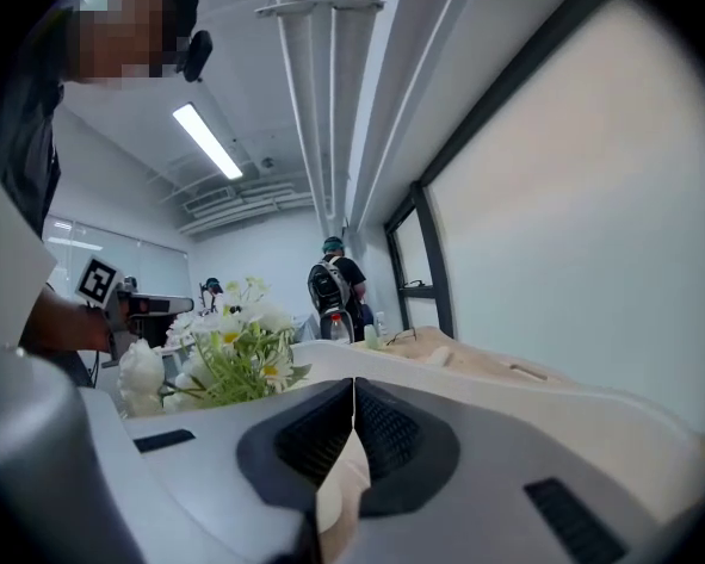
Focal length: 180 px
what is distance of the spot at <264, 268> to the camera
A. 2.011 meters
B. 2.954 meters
B

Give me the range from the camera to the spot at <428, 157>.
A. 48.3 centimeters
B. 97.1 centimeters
B

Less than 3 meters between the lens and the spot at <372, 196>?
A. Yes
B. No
A

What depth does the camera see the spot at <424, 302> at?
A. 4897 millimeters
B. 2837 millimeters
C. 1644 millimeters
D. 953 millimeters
C

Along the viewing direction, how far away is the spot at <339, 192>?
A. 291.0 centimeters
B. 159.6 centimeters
B

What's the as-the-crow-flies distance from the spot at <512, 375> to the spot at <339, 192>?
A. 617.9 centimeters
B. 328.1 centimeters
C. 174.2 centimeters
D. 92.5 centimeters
C

